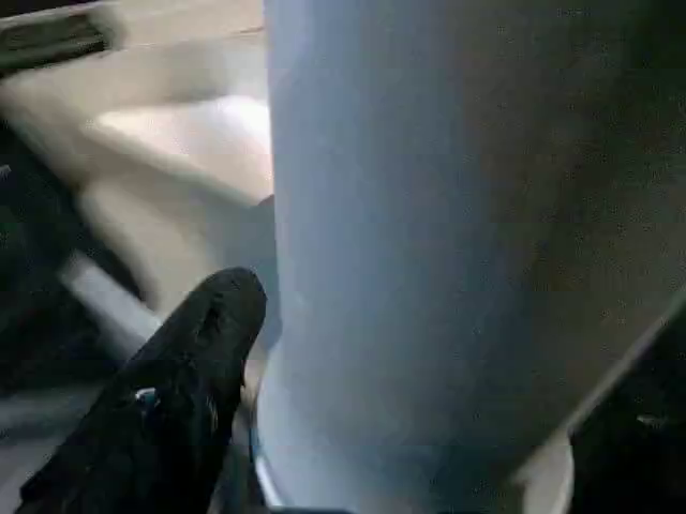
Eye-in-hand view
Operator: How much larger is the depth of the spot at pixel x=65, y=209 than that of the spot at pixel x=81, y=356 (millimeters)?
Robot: 53 millimeters
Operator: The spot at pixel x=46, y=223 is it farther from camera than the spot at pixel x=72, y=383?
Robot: Yep
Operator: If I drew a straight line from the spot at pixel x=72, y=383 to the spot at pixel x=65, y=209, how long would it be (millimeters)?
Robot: 96 millimeters
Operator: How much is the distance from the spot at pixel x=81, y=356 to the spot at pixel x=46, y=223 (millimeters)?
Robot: 79 millimeters
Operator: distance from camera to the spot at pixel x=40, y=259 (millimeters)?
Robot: 167 millimeters
